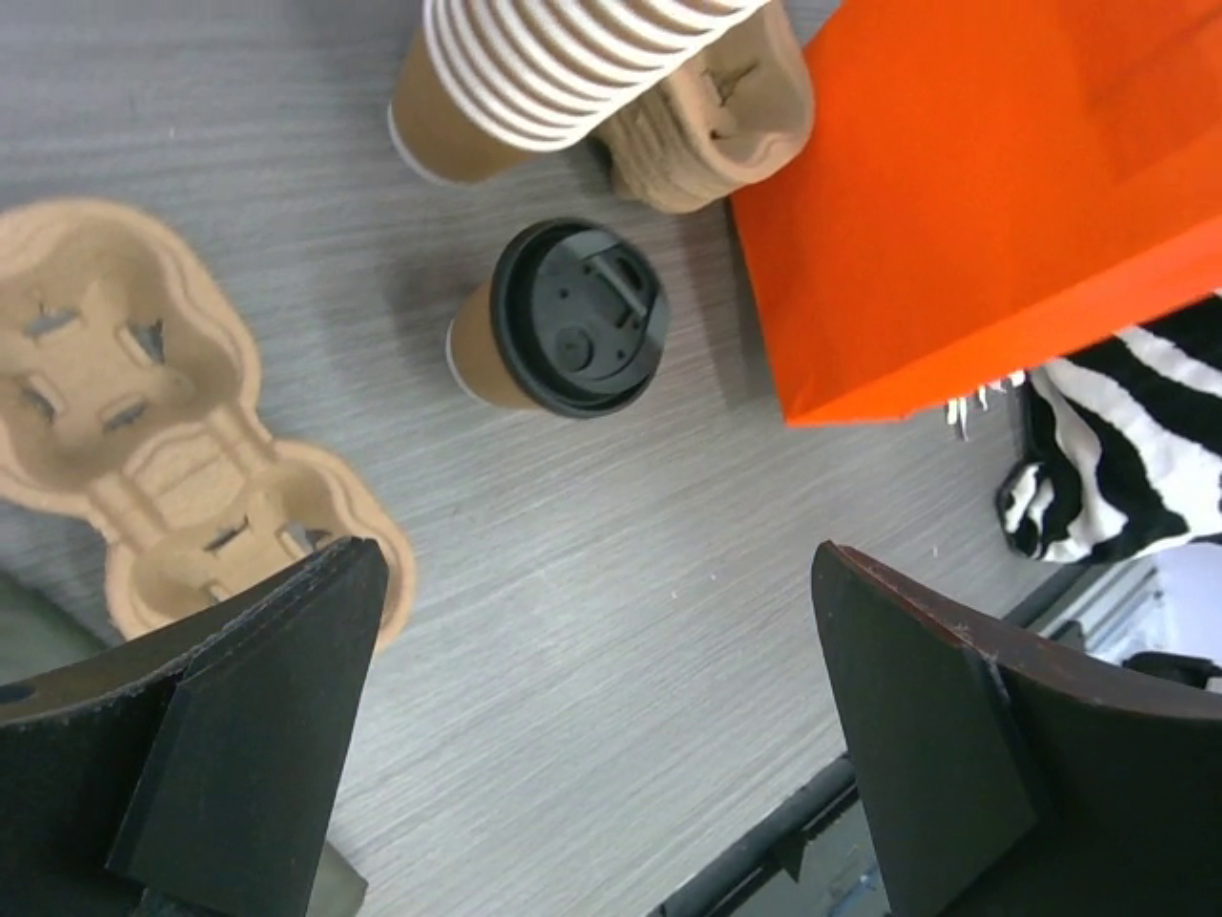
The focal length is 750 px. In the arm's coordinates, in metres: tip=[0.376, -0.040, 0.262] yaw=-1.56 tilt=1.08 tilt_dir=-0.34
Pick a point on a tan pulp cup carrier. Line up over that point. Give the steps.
Tan pulp cup carrier: pixel (134, 434)
Where the gripper would land: (319, 544)
Offset right in the image ≈ -0.078 m
Offset up in the image ≈ 0.045 m
Image right, in the arm's axes = (cos(yaw), sin(yaw)) = (cos(-1.56), sin(-1.56)) = (0.011, -1.000)
Image up, in the arm's axes = (-sin(yaw), cos(yaw)) = (1.000, 0.011)
Move = offset right × image right + offset up × image up = -0.078 × (0.011, -1.000) + 0.045 × (1.000, 0.011) = (0.044, 0.078) m
New position = tip + move = (0.376, -0.040) + (0.044, 0.078) = (0.420, 0.038) m
Length of the move = √(0.044² + 0.078²) = 0.090 m
Lined up already (within 0.02 m)? 0.090 ≥ 0.02, so no
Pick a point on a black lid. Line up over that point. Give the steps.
Black lid: pixel (579, 304)
Where the gripper would land: (319, 544)
Offset right in the image ≈ 0.081 m
Offset up in the image ≈ 0.103 m
Image right, in the arm's axes = (cos(yaw), sin(yaw)) = (cos(-1.56), sin(-1.56)) = (0.011, -1.000)
Image up, in the arm's axes = (-sin(yaw), cos(yaw)) = (1.000, 0.011)
Move = offset right × image right + offset up × image up = 0.081 × (0.011, -1.000) + 0.103 × (1.000, 0.011) = (0.104, -0.080) m
New position = tip + move = (0.376, -0.040) + (0.104, -0.080) = (0.480, -0.120) m
Length of the move = √(0.104² + (-0.080)²) = 0.131 m
Lined up already (within 0.02 m)? 0.131 ≥ 0.02, so no
